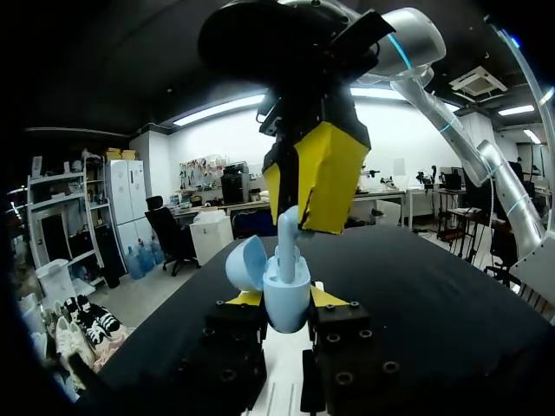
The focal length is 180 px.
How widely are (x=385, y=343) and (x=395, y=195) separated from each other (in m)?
2.416

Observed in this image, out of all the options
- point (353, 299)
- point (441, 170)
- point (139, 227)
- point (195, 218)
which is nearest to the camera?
point (353, 299)

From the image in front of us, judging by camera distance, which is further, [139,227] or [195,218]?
[139,227]

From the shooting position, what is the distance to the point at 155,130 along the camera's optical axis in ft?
8.850

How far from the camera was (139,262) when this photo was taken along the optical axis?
1957mm

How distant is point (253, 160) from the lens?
10.073ft

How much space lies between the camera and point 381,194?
2.150 m

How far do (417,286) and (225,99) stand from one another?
3460mm

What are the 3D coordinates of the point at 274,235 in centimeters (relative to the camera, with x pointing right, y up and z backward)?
(-25.5, -27.7, -295.7)

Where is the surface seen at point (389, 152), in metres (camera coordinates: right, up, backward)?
(1.766, 1.159, -2.757)

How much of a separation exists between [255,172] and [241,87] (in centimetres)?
158.8

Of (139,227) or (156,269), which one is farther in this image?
(139,227)

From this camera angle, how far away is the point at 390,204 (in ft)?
8.568

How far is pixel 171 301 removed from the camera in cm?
30.4

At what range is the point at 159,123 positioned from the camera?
8.581 feet

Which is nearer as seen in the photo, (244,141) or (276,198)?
(276,198)

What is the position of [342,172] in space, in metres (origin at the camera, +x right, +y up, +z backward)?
(0.019, 0.017, -0.062)

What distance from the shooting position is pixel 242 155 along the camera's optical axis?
3.076 m

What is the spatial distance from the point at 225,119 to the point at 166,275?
115.04 inches

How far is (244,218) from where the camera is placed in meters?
2.861

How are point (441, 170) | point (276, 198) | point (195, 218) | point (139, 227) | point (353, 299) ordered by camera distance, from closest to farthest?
point (276, 198) < point (353, 299) < point (195, 218) < point (139, 227) < point (441, 170)

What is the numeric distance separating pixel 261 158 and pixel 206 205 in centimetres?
126.5

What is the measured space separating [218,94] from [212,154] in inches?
45.73
